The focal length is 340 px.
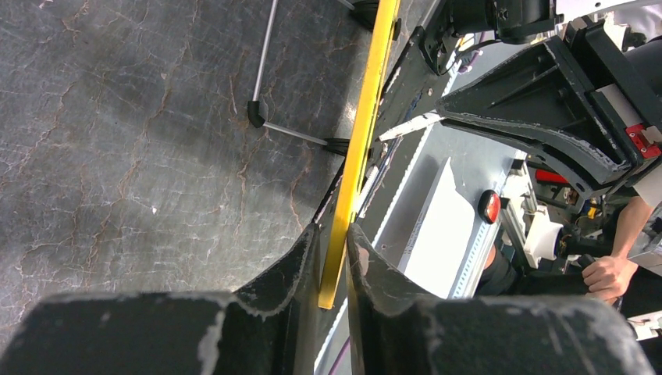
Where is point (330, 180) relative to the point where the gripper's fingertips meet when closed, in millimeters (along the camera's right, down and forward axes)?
(-5, -29, 257)

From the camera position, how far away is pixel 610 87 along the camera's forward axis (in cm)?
19.4

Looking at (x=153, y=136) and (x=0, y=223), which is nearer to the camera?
(x=0, y=223)

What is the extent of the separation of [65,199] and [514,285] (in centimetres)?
114.9

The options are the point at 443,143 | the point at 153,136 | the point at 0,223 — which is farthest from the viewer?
the point at 443,143

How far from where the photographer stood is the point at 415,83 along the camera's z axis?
1.621 ft

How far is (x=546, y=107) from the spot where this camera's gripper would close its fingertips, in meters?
0.174

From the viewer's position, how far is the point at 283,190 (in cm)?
35.9

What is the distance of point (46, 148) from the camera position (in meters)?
0.218

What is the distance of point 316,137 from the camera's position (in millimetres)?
376

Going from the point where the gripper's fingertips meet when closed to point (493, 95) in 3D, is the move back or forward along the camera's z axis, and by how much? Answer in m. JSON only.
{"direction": "forward", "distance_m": 0.089}

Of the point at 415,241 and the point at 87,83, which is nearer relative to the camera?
the point at 87,83

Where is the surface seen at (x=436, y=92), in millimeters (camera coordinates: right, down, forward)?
(160, -153, 536)

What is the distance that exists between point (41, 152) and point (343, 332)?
1.301 ft

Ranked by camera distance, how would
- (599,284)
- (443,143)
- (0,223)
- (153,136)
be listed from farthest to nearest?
(599,284), (443,143), (153,136), (0,223)

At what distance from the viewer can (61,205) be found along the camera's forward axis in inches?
8.99

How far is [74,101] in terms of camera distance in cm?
22.4

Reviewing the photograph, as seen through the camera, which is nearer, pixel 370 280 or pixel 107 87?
pixel 370 280

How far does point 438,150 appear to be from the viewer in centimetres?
57.3

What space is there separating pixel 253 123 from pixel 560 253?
0.999 metres

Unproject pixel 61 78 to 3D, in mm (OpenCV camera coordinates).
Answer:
(-179, -71, 217)

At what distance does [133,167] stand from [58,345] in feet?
0.847

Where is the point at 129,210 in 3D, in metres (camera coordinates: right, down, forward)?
(-0.160, 0.017, 0.258)

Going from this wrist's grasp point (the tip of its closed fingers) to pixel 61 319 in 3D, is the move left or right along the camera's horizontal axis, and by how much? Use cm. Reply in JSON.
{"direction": "left", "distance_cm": 2.6}

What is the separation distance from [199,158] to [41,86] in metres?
0.111

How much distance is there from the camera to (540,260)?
3.323 ft

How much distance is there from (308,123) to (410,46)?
0.213 m
